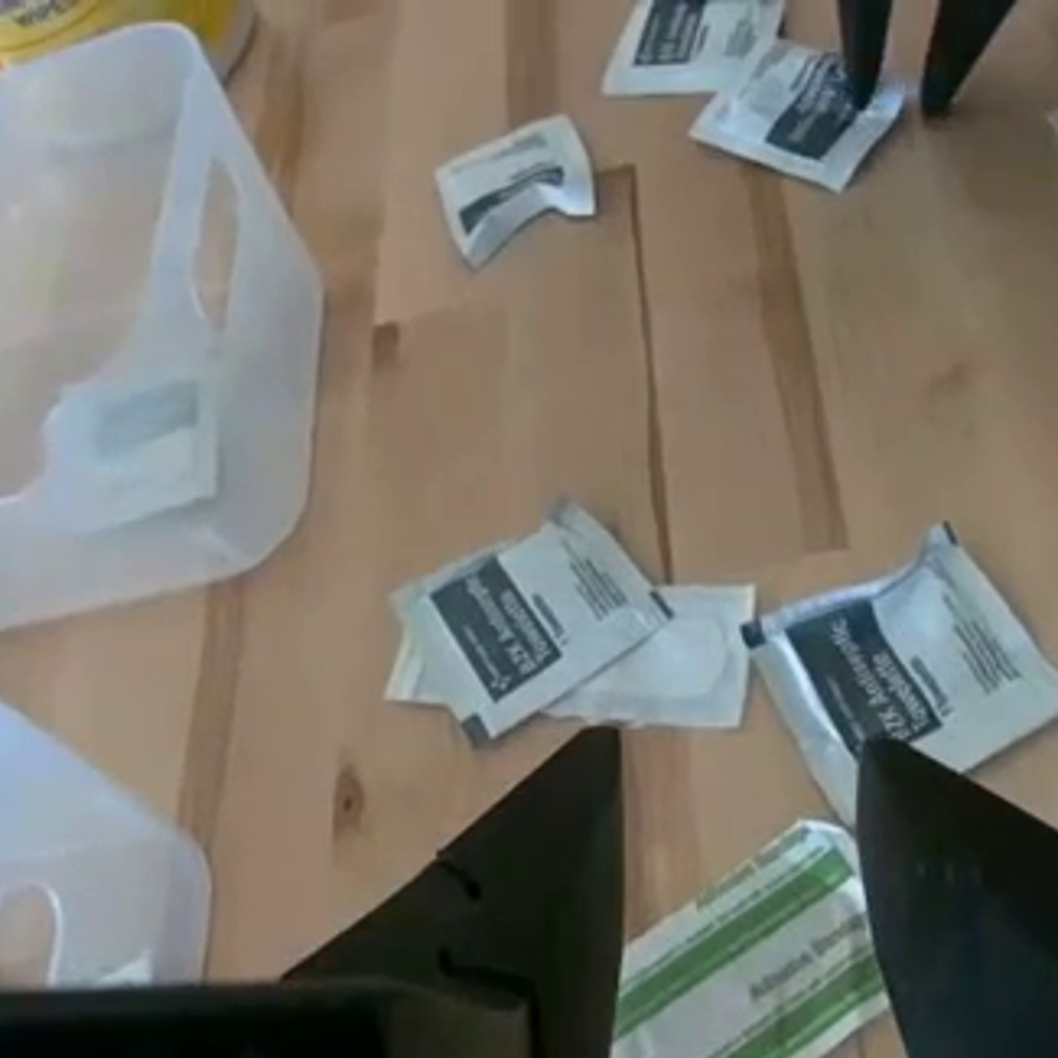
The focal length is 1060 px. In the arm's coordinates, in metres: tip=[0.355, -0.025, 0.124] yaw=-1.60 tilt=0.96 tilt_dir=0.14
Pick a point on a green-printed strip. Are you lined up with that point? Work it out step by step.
Green-printed strip: at (851, 988)
Going straight down, the gripper lands at: (847, 1026)
Gap right in the image: about 0.002 m
Gap up in the image: about 0.007 m
Image right, in the arm's axes = (cos(yaw), sin(yaw)) = (cos(-1.60), sin(-1.60)) = (-0.029, -1.000)
Image up, in the arm's axes = (-sin(yaw), cos(yaw)) = (1.000, -0.029)
Move = gap right * image right + gap up * image up = 0.002 * (-0.029, -1.000) + 0.007 * (1.000, -0.029) = (0.007, -0.002) m
Target = tip + move = (0.355, -0.025) + (0.007, -0.002) = (0.362, -0.027) m
Length of the move = sqrt(0.007^2 + (-0.002)^2) = 0.007 m
Lined up (within 0.02 m)? 0.007 < 0.02, so yes
